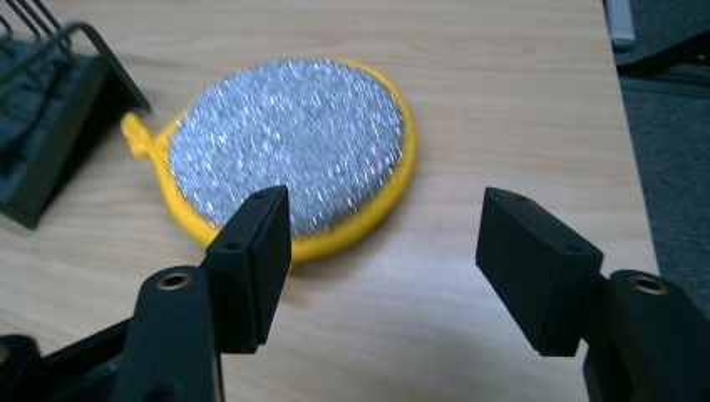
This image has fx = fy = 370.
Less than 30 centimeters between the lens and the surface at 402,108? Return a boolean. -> True
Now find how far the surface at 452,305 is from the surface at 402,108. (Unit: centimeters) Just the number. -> 9.0
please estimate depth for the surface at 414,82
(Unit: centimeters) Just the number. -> 21.1
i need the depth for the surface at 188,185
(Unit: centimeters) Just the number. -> 15.1
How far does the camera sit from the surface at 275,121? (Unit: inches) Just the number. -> 6.5
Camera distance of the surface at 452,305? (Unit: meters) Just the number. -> 0.140
